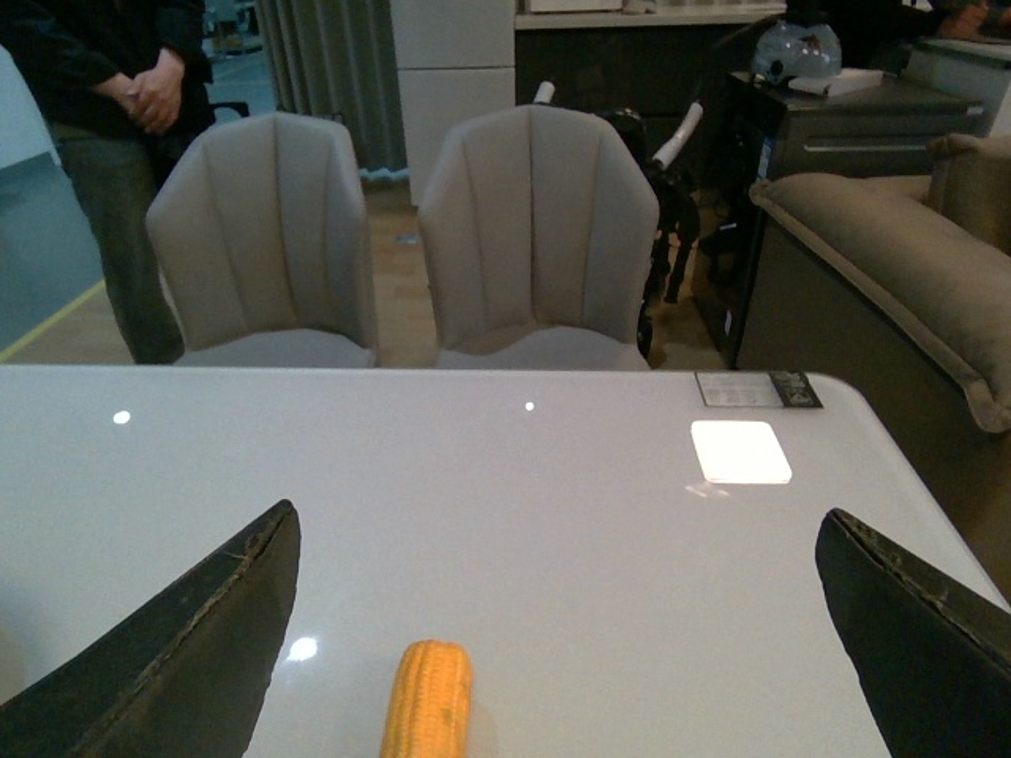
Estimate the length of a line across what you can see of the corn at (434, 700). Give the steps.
Actual size ≈ 4.7 cm
Opposite edges: (391, 697), (470, 704)
Size in pixels = sqrt((470 - 391)^2 + (704 - 697)^2) = 79 px
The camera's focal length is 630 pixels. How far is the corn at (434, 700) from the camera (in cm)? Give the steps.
Depth = focal length * actual size / size in pixels = 630 * 4.7 / 79 = 37.5 cm
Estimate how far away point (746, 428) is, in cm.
69.5
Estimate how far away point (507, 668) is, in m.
0.449
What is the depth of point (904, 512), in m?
0.590
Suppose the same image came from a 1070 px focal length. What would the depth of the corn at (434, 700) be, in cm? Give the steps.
Depth = focal length * actual size / size in pixels = 1070 * 4.7 / 79 = 63.7 cm
